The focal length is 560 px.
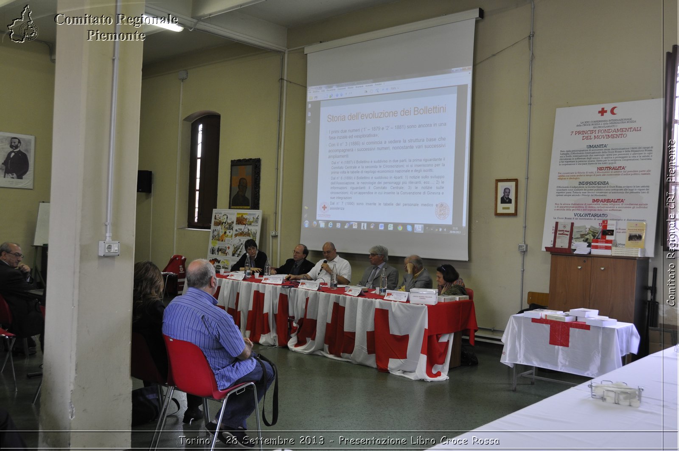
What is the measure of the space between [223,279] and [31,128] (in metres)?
5.22

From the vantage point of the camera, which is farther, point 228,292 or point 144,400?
point 228,292

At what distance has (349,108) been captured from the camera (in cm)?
738

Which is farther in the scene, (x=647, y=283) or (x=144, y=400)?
(x=647, y=283)

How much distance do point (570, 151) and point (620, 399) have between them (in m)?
4.11

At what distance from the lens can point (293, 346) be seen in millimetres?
5758

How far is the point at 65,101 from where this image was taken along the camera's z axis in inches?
118

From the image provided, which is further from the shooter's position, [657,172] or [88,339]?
[657,172]

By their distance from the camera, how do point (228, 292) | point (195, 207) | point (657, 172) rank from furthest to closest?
point (195, 207) > point (228, 292) > point (657, 172)

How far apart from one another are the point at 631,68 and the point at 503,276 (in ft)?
7.91

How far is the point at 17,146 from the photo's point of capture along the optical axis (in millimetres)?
9117

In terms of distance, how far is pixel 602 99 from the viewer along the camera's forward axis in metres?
5.51

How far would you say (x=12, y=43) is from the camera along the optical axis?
905 centimetres

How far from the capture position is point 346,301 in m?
5.27

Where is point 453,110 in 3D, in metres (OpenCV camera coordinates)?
(1.31, -1.32, 6.41)

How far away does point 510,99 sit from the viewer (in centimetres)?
614

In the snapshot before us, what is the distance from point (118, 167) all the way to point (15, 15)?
7.00 m

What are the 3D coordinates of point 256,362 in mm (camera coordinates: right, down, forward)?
(-465, 775, 3154)

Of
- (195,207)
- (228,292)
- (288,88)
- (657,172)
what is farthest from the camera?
(195,207)

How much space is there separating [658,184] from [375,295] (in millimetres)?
2741

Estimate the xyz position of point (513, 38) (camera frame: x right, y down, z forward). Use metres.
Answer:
(1.90, -2.04, 6.11)

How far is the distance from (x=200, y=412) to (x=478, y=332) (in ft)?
11.8

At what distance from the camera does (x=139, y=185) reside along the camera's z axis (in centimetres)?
1040
